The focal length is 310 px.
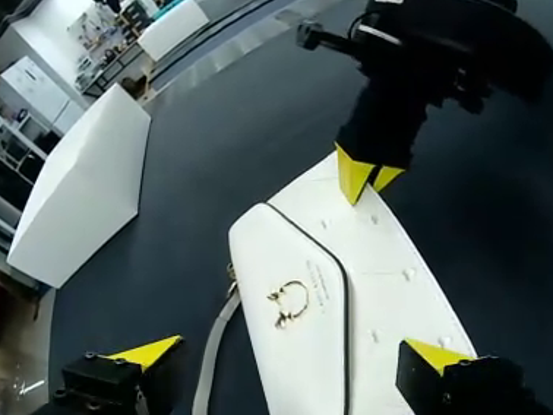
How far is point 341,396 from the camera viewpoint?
14.9cm

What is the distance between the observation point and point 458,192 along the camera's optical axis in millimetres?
245

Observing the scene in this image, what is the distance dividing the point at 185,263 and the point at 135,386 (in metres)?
0.31

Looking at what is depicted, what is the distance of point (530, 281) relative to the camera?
0.17m

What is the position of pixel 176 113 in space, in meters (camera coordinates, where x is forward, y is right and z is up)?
(0.684, -0.237, 0.226)

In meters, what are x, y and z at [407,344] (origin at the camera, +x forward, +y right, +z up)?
(0.092, 0.045, -0.046)

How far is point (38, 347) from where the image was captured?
209.8 centimetres

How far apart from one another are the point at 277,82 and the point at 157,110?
1.410 feet

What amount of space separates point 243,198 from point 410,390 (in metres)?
0.32

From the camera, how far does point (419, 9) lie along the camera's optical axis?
11.6 cm

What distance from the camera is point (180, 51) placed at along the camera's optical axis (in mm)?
1138

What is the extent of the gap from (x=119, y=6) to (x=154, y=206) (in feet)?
15.80

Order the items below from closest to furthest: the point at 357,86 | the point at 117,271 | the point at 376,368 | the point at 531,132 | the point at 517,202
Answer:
the point at 376,368, the point at 517,202, the point at 531,132, the point at 357,86, the point at 117,271

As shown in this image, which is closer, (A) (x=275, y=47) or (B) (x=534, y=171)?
(B) (x=534, y=171)

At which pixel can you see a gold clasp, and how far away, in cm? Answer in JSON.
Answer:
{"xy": [288, 303], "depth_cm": 20.3}

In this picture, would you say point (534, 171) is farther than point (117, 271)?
No

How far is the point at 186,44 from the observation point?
1.17 meters

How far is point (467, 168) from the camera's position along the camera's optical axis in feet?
0.83
